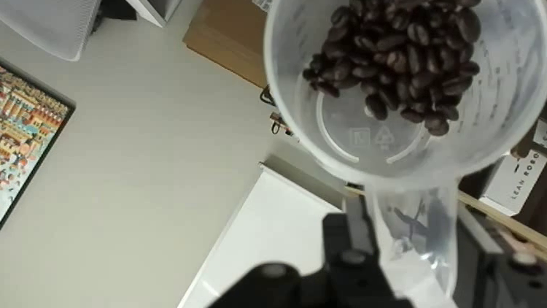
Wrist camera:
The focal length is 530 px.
Pixel x=256, y=163 has a depth from the camera of 2.57 meters.
Pixel x=112, y=26 lies at roughly 2.89 meters from the camera.
The camera is separated from pixel x=303, y=244 by 2.40 meters.
The depth gap between pixel x=527, y=168 and the farther pixel x=168, y=95 is 1.20 meters.
